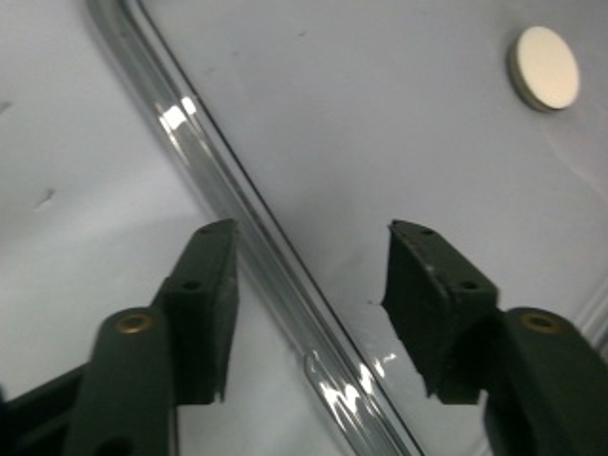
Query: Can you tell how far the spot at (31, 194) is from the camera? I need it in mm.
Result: Approx. 88 mm
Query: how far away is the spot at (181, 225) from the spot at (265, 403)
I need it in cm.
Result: Approx. 5 cm
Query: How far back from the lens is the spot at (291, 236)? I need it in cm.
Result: Approx. 12 cm
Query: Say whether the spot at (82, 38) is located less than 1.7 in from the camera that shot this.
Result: Nope
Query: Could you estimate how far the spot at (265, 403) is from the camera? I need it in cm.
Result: Approx. 11 cm
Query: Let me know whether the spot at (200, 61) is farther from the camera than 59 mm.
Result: Yep
